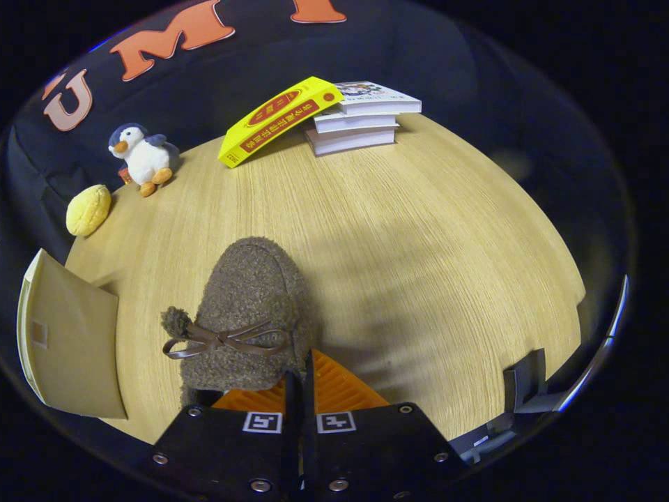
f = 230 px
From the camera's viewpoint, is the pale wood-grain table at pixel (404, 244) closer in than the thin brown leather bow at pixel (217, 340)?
no
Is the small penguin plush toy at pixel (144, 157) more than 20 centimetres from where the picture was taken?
yes
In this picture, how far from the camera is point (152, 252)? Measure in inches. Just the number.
11.4
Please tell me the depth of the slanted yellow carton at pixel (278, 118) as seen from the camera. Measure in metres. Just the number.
0.318
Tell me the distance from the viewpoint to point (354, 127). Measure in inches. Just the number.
13.2
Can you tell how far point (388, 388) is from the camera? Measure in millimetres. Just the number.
163
